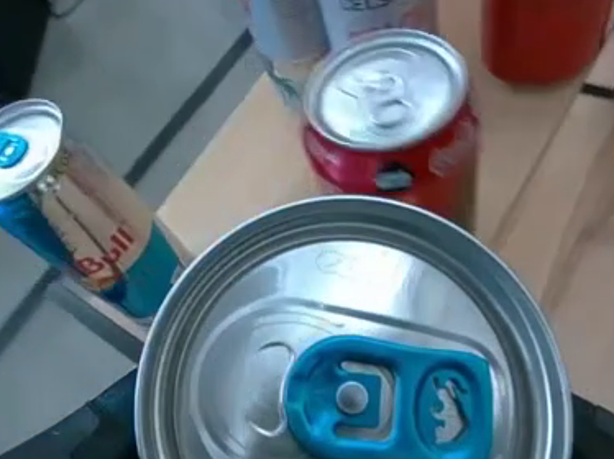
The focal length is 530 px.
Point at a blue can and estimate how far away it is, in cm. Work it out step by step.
Location: (58, 199)
Endpoints: (40, 254), (103, 166)
Size in pixels = sqrt((103 - 40)^2 + (254 - 166)^2) = 108 px
True size ≈ 4.6 cm
Depth = focal length * true size / size in pixels = 530 * 4.6 / 108 = 22.6 cm
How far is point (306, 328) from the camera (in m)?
0.075
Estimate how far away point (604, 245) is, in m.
0.402
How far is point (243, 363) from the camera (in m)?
0.073
